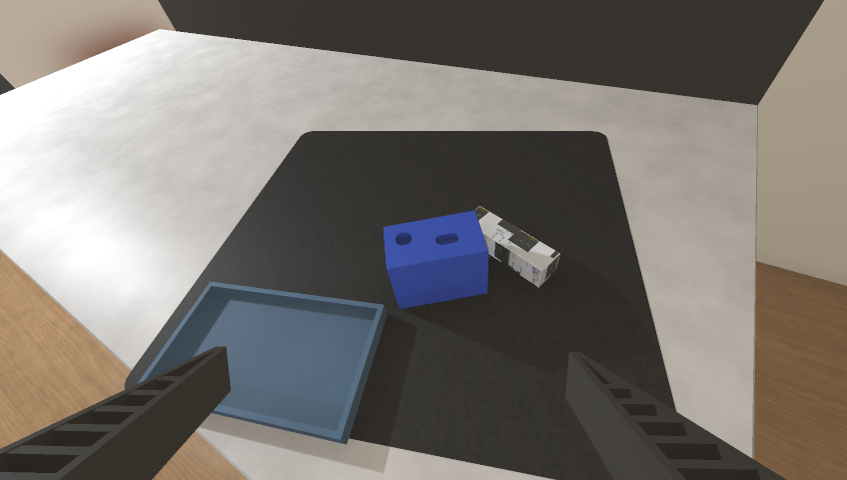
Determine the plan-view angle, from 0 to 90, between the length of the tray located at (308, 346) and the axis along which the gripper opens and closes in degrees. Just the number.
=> 11
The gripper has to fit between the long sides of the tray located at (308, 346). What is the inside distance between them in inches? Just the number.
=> 4.1
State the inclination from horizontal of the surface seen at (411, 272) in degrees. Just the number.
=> 90
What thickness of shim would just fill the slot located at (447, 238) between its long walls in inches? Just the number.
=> 0.4
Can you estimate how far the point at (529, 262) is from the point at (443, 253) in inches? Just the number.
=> 3.5
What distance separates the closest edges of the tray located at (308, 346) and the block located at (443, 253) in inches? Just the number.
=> 0.5
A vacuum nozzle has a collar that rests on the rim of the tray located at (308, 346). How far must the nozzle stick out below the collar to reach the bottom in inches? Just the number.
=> 0.5
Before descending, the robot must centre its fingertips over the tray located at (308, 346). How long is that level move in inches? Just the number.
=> 7.3
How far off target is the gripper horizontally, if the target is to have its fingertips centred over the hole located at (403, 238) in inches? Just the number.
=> 6.7
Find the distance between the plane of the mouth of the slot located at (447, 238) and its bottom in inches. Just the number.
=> 0.3
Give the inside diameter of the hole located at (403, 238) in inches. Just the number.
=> 0.6
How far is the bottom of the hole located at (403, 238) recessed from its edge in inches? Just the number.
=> 0.4
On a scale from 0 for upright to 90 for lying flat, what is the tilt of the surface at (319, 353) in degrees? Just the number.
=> 90
